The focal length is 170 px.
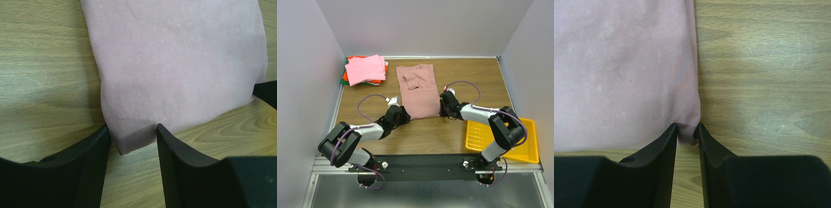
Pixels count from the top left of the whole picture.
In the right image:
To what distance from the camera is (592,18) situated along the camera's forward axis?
13.9 centimetres

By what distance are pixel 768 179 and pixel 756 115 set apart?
0.118 m

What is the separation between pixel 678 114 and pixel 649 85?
0.114ft

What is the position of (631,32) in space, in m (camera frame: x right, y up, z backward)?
(-0.050, 0.059, -0.137)

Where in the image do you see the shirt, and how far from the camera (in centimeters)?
(619, 65), 14.6 centimeters

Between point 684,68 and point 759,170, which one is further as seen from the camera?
point 684,68

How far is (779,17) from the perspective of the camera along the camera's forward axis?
0.123 metres

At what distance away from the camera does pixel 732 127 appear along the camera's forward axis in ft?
0.486

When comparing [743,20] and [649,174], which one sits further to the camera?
[743,20]

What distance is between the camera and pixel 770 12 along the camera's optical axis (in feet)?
0.403

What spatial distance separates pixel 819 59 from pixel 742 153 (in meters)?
0.096

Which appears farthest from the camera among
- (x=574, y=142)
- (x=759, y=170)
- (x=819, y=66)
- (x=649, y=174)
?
(x=574, y=142)

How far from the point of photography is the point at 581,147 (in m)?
0.169

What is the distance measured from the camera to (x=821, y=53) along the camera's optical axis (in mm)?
124

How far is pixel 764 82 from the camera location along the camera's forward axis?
135 mm

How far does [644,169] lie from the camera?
0.185 feet

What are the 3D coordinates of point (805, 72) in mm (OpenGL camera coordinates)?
(86, 25, -129)

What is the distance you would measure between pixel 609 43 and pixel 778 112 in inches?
6.01
